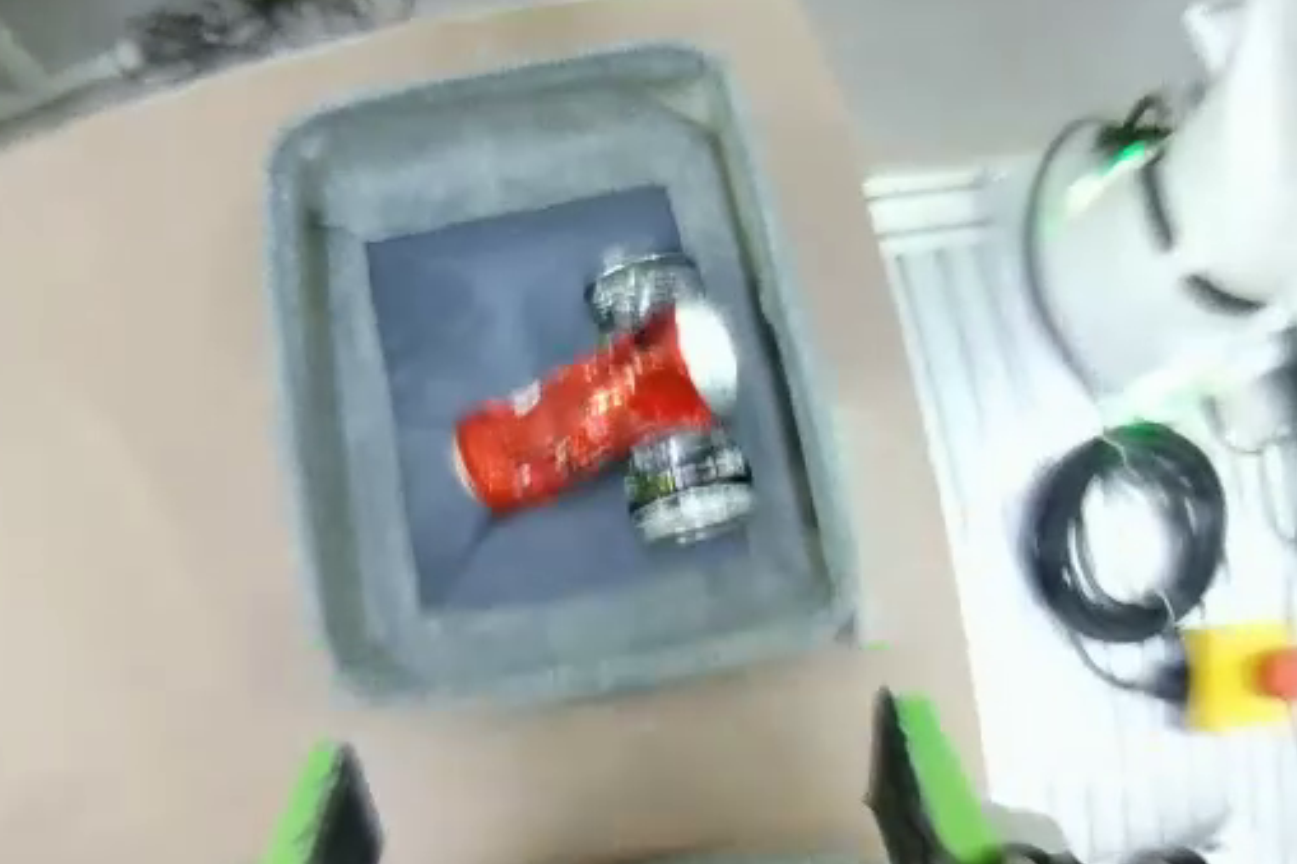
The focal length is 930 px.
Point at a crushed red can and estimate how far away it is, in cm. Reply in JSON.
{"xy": [666, 373], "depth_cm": 38.5}
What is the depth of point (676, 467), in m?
0.397
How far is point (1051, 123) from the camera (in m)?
1.287
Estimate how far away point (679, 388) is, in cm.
38.7
